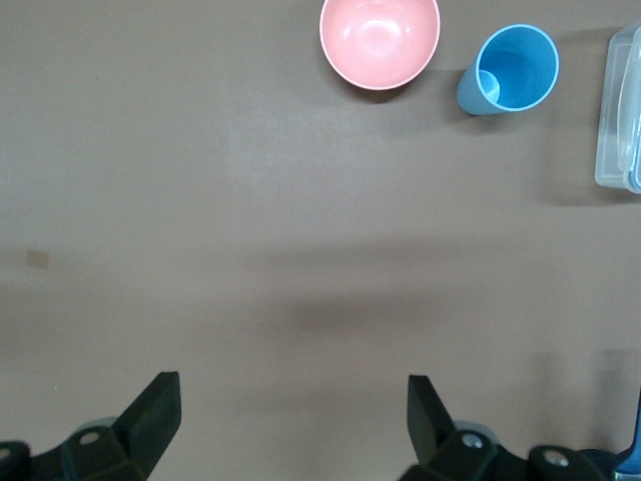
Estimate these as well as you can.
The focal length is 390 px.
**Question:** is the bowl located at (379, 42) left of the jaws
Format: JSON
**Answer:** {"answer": false}

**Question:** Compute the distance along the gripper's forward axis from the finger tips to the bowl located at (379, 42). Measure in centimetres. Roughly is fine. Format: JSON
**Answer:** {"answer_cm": 34}

